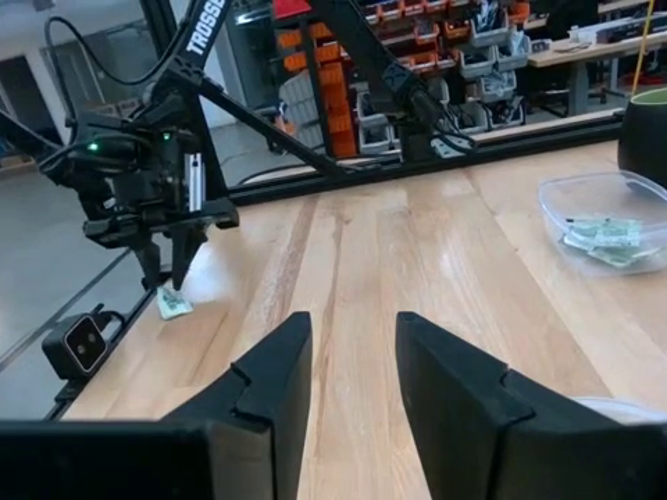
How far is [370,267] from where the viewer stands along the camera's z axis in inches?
19.65

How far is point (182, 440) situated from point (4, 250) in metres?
4.437

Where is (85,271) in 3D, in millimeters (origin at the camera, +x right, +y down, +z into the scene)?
(-1616, 141, 2816)

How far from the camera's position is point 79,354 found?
15.66 inches

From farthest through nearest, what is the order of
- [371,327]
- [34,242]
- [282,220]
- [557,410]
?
[34,242] > [282,220] > [371,327] > [557,410]

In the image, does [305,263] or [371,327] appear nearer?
[371,327]

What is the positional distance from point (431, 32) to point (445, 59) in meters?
0.130

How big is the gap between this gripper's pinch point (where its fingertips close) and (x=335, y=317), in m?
0.317

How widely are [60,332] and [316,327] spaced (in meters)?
0.232

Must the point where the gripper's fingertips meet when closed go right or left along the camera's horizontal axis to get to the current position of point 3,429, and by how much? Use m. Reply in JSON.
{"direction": "left", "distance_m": 0.030}

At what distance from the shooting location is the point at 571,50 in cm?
198.0

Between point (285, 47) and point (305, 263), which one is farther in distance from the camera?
point (285, 47)

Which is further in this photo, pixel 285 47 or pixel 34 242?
pixel 34 242

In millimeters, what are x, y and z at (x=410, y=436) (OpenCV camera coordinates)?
(49, 119, 288)

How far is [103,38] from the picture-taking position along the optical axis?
4027 mm

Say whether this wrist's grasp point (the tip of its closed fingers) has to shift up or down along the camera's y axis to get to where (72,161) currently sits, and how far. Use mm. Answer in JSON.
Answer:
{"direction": "up", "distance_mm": 114}

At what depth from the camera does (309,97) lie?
244.4cm

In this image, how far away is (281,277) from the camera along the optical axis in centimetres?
52.0

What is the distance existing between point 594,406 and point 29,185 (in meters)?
6.061

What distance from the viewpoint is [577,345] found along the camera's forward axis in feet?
1.095

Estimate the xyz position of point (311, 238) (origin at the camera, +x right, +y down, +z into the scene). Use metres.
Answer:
(-0.030, -0.016, 0.602)

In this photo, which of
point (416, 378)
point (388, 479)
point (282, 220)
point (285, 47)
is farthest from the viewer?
point (285, 47)

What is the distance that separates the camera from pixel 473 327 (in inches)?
14.69

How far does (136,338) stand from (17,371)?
2033mm

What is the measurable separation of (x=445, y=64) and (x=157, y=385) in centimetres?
199.0

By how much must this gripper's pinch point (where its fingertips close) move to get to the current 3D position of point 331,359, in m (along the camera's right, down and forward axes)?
(-0.006, 0.071, 0.262)

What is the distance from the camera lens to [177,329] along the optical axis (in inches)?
18.04
